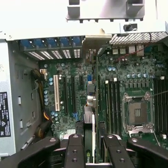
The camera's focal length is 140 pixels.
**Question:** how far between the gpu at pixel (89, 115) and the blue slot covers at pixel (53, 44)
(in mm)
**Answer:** 137

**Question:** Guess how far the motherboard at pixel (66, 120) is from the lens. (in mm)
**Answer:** 339

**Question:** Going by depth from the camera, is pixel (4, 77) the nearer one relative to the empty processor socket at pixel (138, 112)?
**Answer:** yes

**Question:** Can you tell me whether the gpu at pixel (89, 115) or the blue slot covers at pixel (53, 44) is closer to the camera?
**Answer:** gpu

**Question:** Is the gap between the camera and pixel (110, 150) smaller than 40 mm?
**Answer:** no

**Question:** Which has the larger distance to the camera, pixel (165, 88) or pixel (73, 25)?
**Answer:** pixel (165, 88)

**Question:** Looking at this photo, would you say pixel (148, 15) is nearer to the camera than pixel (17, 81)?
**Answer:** no

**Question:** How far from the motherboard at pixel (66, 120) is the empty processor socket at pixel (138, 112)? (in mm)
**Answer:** 179

